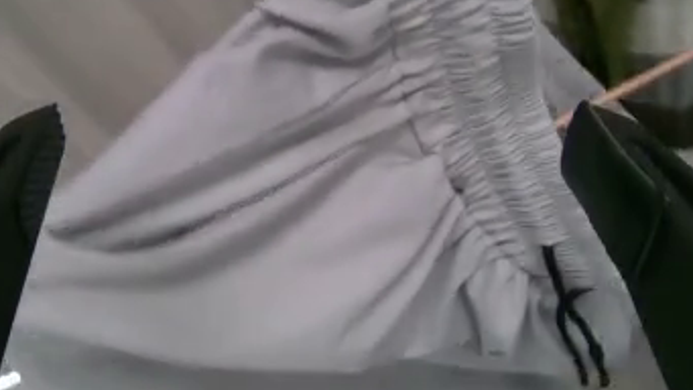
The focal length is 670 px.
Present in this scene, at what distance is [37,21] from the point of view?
1.22m

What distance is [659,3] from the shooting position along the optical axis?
99.3 centimetres

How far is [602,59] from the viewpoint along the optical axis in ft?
3.38

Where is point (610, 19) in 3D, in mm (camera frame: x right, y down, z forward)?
(379, -256, 989)

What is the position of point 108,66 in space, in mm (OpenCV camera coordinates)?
(-518, -282, 1378)

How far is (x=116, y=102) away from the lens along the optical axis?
4.711 ft

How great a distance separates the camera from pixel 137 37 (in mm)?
1389

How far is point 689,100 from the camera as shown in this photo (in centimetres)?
119.5

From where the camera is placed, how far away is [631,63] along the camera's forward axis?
1069 millimetres

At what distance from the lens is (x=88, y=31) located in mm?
1304

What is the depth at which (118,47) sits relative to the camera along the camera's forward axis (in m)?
1.37
